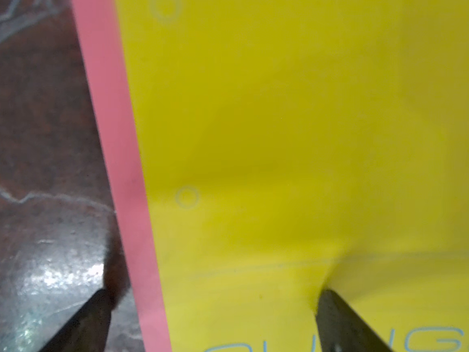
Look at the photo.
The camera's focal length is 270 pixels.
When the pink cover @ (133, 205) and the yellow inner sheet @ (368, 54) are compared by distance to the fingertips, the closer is the pink cover.
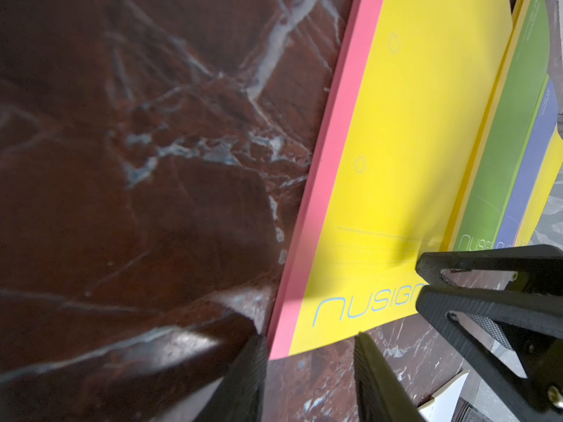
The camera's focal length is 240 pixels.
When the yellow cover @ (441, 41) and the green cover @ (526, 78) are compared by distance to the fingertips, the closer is the yellow cover.
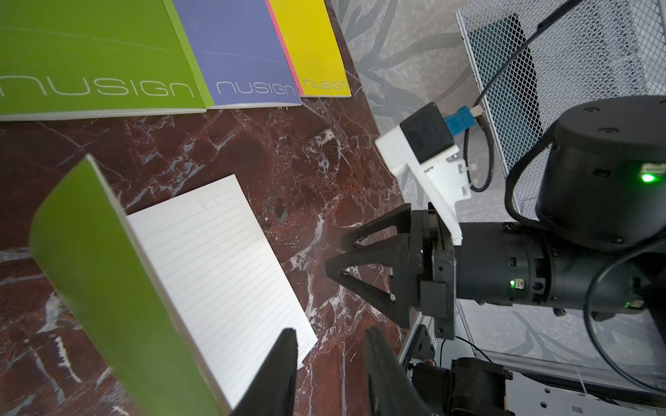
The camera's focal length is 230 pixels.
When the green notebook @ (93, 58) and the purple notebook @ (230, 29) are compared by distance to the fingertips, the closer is the green notebook.
